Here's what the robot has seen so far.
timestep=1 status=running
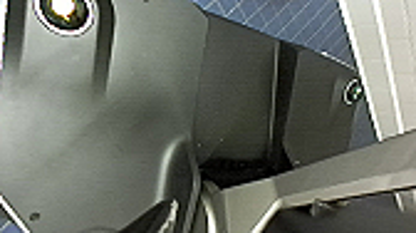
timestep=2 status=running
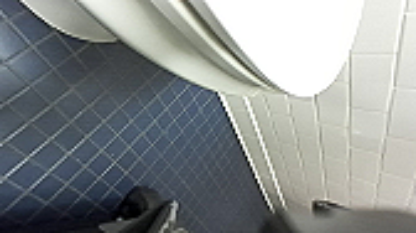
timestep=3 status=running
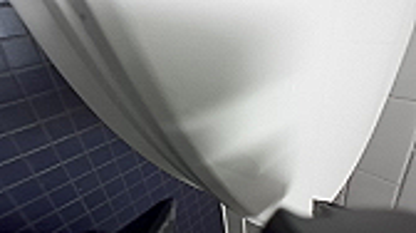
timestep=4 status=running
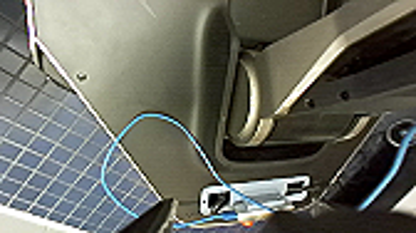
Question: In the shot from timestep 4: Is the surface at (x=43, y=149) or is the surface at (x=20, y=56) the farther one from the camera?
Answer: surface at (x=43, y=149)

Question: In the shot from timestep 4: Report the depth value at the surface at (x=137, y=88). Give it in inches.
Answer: 11.2

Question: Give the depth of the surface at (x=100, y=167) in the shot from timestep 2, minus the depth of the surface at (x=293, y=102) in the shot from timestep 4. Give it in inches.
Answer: 13.7

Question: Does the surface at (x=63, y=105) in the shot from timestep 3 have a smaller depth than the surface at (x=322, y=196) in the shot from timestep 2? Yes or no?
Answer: Yes

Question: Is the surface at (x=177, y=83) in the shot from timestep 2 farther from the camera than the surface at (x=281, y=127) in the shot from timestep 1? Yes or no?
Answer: Yes

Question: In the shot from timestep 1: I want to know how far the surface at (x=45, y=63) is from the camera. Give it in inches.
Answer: 9.3

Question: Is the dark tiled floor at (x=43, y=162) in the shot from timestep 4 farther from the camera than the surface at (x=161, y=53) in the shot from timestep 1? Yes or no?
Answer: Yes

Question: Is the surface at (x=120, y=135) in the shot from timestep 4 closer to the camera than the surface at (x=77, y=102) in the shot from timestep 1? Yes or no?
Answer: No

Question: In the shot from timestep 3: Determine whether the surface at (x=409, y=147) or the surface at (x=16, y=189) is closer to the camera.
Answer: surface at (x=409, y=147)

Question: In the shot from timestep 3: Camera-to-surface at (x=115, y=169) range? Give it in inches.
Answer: 23.0

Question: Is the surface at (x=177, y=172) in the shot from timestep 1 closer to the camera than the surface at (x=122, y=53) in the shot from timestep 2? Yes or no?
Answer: Yes

